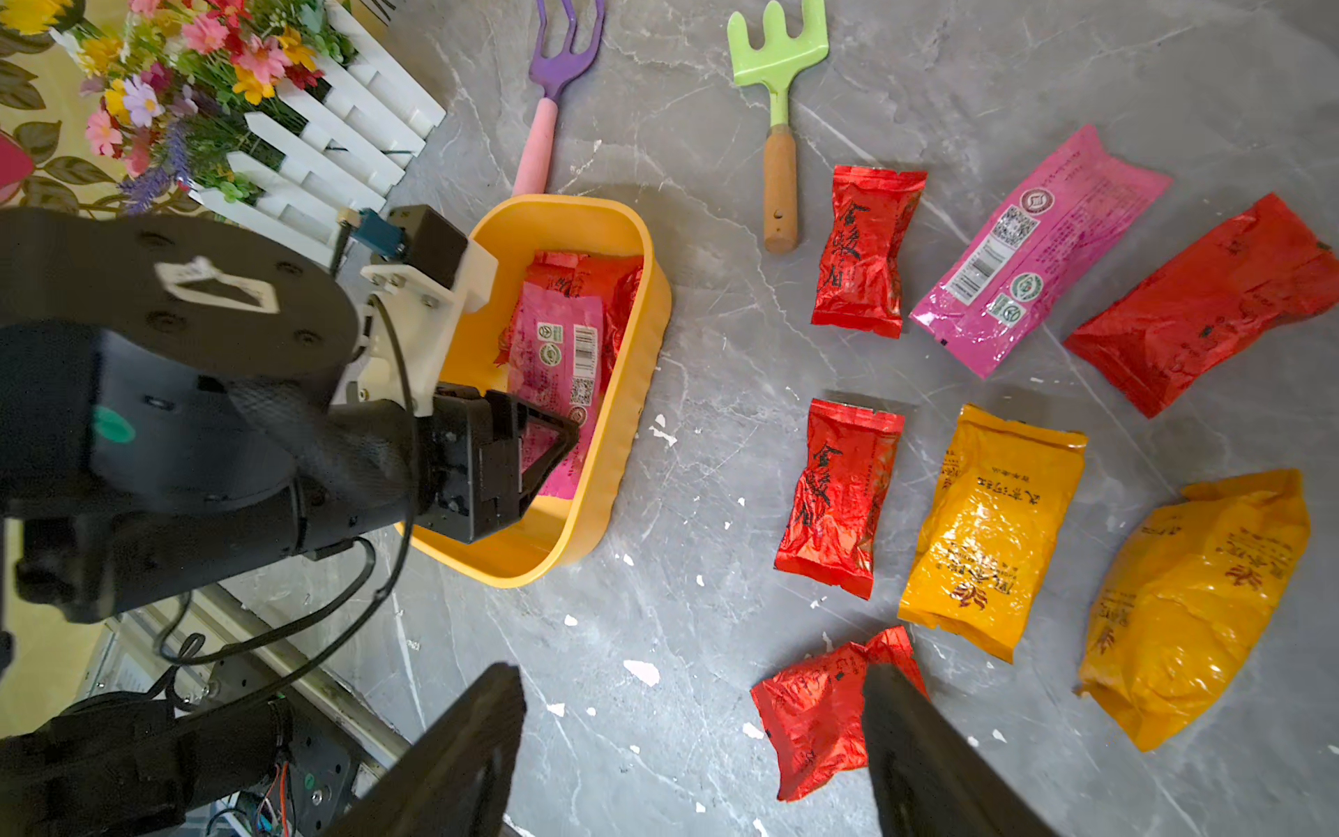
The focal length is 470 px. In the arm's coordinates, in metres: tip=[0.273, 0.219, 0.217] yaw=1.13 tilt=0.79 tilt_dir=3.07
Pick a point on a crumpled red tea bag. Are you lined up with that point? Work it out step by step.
Crumpled red tea bag: pixel (810, 717)
Going straight down, the gripper lands at: (802, 600)
Error right in the image ≈ 0.004 m
Error up in the image ≈ -0.053 m
Image right, in the arm's axes = (cos(yaw), sin(yaw)) = (cos(1.13), sin(1.13)) = (0.427, 0.904)
Image up, in the arm's axes = (-sin(yaw), cos(yaw)) = (-0.904, 0.427)
Move = error right × image right + error up × image up = 0.004 × (0.427, 0.904) + (-0.053) × (-0.904, 0.427) = (0.050, -0.019) m
Goal = tip + move = (0.273, 0.219) + (0.050, -0.019) = (0.323, 0.200) m
Distance to move = √(0.050² + (-0.019)²) = 0.053 m
Lined up (within 0.02 m)? 0.053 ≥ 0.02, so no
